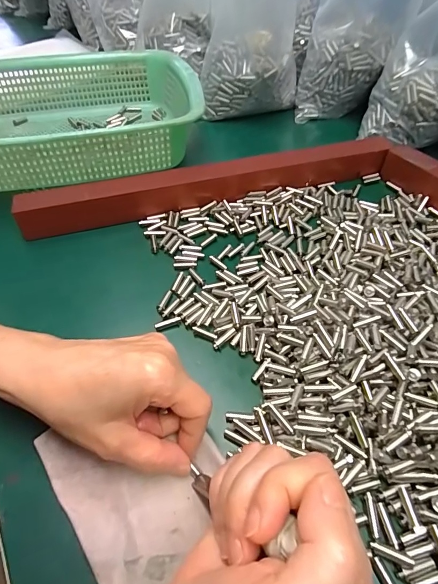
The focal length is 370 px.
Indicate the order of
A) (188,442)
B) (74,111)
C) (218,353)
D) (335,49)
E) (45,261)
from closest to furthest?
(188,442) < (218,353) < (45,261) < (335,49) < (74,111)

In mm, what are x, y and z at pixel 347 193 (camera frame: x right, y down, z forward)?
(141, -110, 394)

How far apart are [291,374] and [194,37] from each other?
48.3 centimetres

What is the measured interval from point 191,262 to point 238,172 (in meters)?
0.110

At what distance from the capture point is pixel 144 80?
485 mm

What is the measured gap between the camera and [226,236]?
36.1 centimetres

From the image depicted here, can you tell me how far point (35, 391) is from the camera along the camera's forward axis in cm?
20.6

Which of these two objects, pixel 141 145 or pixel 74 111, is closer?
pixel 141 145

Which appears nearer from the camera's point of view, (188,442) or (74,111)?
(188,442)

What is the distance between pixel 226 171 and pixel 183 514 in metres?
0.285

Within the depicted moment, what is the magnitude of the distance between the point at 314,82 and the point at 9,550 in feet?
1.801

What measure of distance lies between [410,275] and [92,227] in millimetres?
300

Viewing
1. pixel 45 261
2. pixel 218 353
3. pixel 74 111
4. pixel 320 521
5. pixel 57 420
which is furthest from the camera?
pixel 74 111

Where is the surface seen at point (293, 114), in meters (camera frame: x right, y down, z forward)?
(0.110, -0.265, 0.514)

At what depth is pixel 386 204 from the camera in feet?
1.249

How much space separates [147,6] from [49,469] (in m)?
0.594

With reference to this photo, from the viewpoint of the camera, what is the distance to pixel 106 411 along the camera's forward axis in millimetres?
207

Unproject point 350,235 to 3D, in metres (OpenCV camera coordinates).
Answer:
(0.126, -0.057, 0.350)

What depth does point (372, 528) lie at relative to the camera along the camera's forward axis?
22.1cm

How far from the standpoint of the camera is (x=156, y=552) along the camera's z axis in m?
0.215

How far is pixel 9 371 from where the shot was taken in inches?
8.31

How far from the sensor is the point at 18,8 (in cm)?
77.0

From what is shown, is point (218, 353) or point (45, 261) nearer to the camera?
point (218, 353)
